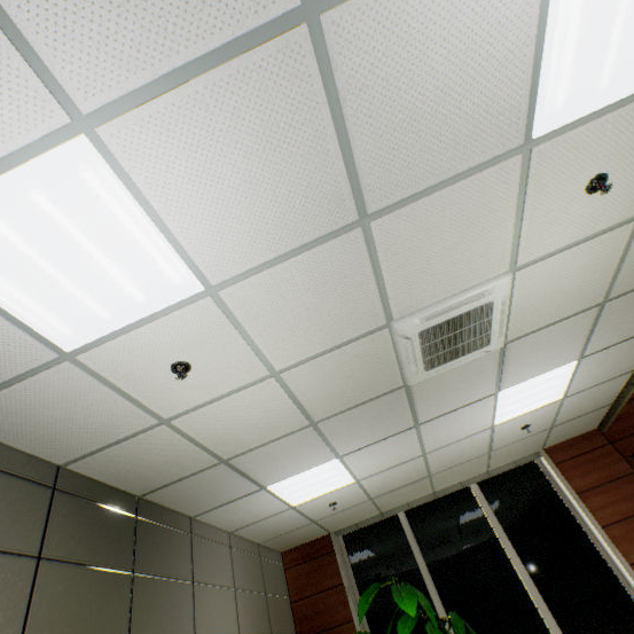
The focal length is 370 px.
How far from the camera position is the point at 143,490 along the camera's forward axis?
12.0 feet

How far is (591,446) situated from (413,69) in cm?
705

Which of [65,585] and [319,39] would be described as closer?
[319,39]

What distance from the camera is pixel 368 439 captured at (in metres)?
4.27

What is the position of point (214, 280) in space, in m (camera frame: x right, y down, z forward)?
(-0.61, -0.21, 2.16)

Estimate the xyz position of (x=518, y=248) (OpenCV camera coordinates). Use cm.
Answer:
(145, -49, 270)

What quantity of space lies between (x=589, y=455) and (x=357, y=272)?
20.6 feet

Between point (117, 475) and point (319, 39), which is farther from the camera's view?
point (117, 475)

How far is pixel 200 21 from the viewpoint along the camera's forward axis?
1.37 m

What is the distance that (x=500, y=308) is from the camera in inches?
121

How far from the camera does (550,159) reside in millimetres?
2243

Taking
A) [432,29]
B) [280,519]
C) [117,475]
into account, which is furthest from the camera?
[280,519]

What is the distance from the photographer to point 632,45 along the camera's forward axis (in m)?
1.90

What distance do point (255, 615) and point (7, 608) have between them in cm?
368

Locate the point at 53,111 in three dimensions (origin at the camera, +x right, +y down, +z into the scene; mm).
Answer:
(-1028, -796, 1418)

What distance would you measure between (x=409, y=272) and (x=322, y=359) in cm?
97

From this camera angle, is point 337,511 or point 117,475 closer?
point 117,475

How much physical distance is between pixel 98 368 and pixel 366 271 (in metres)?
1.89

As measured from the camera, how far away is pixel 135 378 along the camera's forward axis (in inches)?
99.9

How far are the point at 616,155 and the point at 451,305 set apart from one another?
1334mm

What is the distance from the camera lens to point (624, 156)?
238cm

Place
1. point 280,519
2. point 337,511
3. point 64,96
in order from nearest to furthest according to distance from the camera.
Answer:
point 64,96 → point 280,519 → point 337,511

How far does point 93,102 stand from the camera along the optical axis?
144 cm
